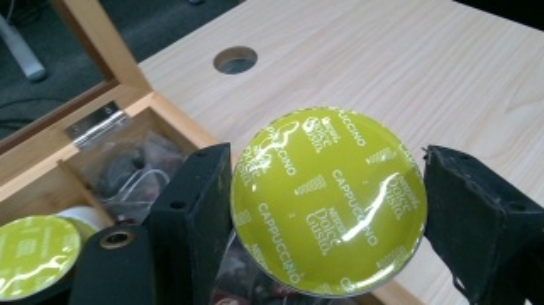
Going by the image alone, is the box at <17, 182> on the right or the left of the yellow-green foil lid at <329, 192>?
left
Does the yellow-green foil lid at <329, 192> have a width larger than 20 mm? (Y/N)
Y
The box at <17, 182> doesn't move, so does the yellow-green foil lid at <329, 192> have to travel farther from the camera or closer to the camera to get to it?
farther
